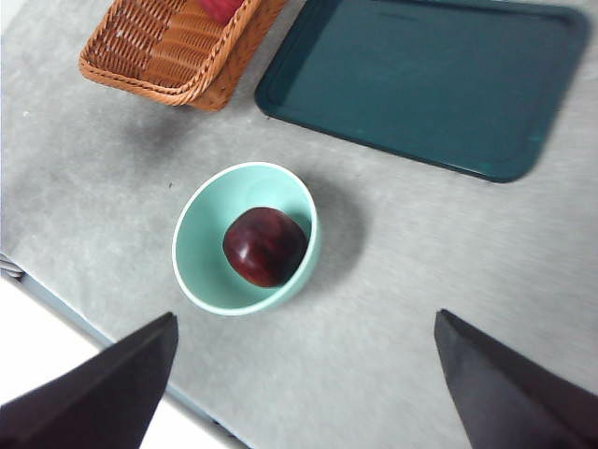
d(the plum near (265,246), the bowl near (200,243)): 7.2 centimetres
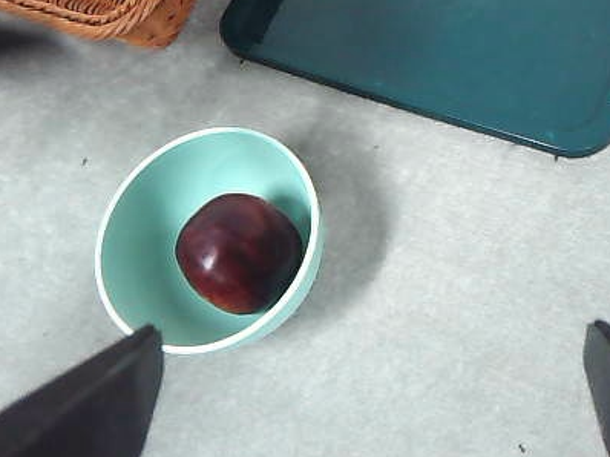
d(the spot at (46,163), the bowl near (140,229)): 13.0 centimetres
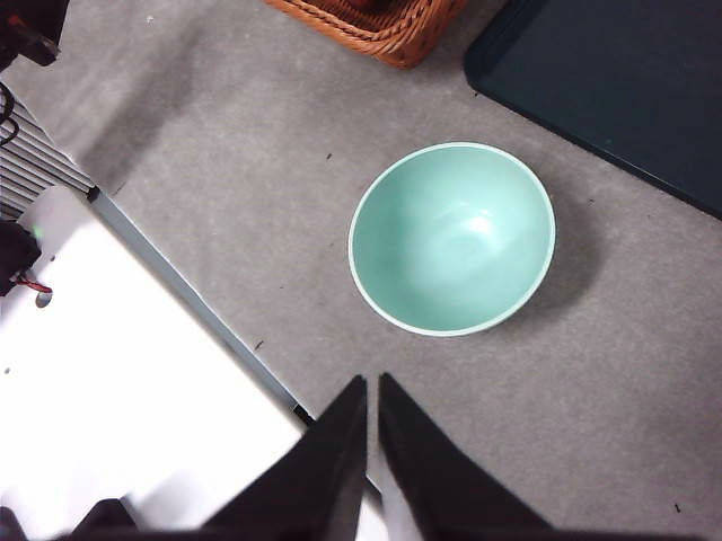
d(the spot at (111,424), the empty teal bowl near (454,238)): 29.5 centimetres
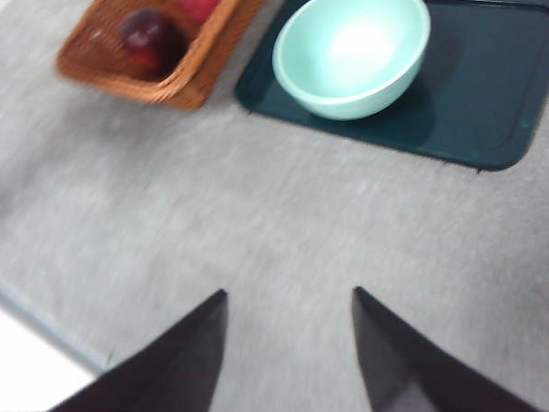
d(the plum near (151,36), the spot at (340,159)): 23.7 centimetres
